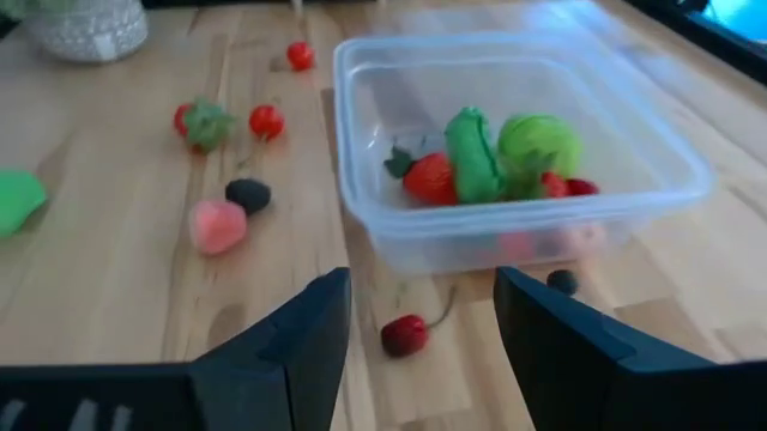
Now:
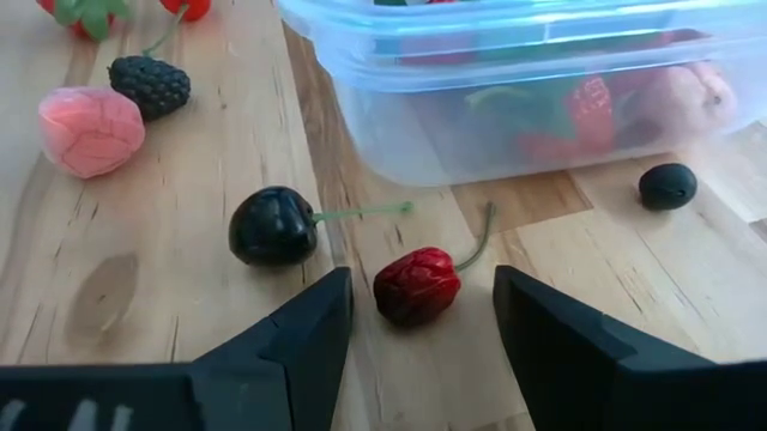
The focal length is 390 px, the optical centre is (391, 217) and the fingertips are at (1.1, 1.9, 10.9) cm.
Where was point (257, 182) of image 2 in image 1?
[312, 263]
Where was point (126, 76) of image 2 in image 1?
[238, 192]
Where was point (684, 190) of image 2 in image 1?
[569, 287]
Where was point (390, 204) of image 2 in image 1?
[394, 283]
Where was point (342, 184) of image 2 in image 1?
[365, 268]
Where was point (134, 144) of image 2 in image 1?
[241, 235]
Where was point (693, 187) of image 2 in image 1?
[575, 285]
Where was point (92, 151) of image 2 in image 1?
[220, 241]
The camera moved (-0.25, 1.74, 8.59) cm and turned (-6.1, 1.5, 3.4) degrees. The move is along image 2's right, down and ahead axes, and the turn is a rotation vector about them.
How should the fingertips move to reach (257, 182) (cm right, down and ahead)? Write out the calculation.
Same point in image 1: (312, 263)
Lens distortion: small
Without the rotation = (312, 263) rotated by (6.1, -1.5, -3.4) degrees = (304, 226)
Disparity in x = 304 − 257 = 47 px
Pixels from centre = 304 − 391 = -87 px
Depth = (focal length × move right − pixels from centre × move ahead) ÷ disparity = (390 × (-0.25) − (-87) × 8.59) ÷ 47 = (-97.5 − (-747.33)) ÷ 47 = 649.83 ÷ 47 = 13.8 cm
Right of the camera = (x − centre x) × depth ÷ focal length = (257 − 391) × 13.8 ÷ 390 = -4.7 cm
Down from the camera = (y − centre y) × depth ÷ focal length = (182 − 217) × 13.8 ÷ 390 = -1.2 cm
From the fingertips = (right, down, depth) − fingertips = (-4.7, -1.2, 13.8) − (1.1, 1.9, 10.9) = (-5.8, -3.1, 2.9) cm
Between the fingers? no
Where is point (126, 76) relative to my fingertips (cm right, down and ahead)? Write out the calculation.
Same point in image 1: (238, 192)
Lens distortion: small
Without the rotation = (238, 192) rotated by (6.1, -1.5, -3.4) degrees = (222, 159)
Disparity in x = 222 − 126 = 96 px
Pixels from centre = 222 − 391 = -169 px
Depth = (focal length × move right − pixels from centre × move ahead) ÷ disparity = (390 × (-0.25) − (-169) × 8.59) ÷ 96 = (-97.5 − (-1451.71)) ÷ 96 = 1354.21 ÷ 96 = 14.1 cm
Right of the camera ≈ -9.7 cm
Down from the camera ≈ -5.2 cm
From the fingertips = (right, down, depth) − fingertips = (-9.7, -5.2, 14.1) − (1.1, 1.9, 10.9) = (-10.8, -7.1, 3.2) cm
Between the fingers? no
